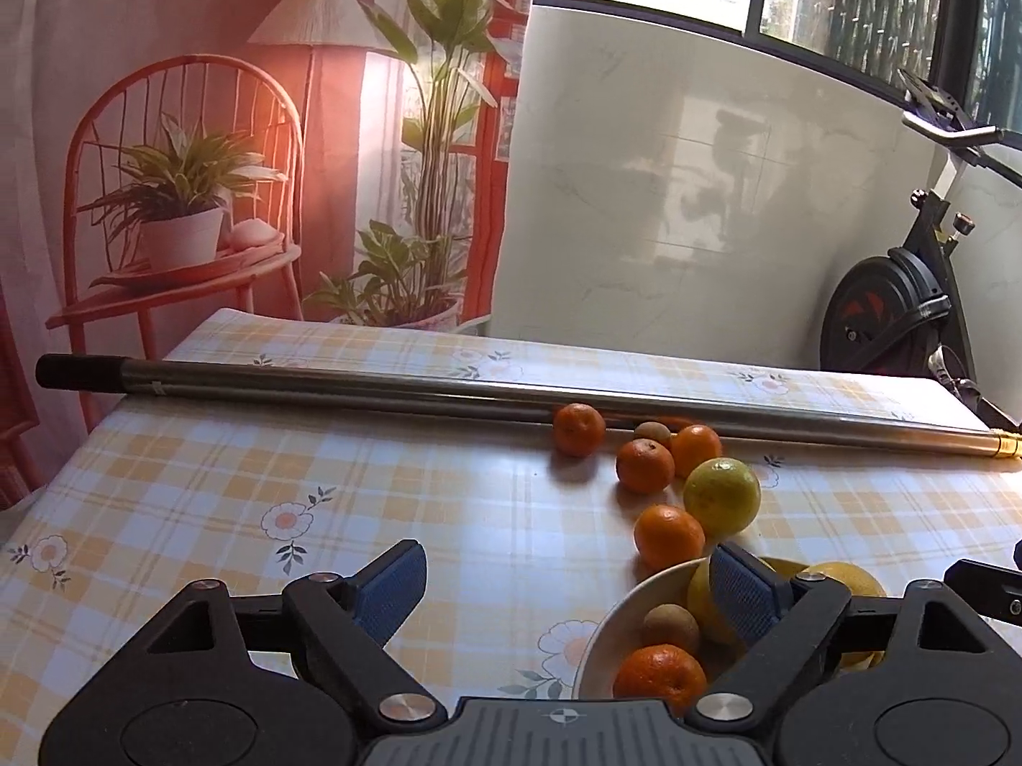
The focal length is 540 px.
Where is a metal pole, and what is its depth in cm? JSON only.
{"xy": [432, 393], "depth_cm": 36.9}
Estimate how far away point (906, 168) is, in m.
1.257
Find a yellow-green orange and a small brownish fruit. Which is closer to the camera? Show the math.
Yellow-green orange: at (721, 497), depth ~ 29.8 cm
Small brownish fruit: at (653, 432), depth ~ 36.8 cm
Depths: 29.8 < 36.8
Answer: yellow-green orange
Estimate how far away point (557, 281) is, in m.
1.440
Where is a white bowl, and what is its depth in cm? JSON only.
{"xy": [612, 634], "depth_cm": 22.1}
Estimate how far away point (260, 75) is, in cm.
58.9
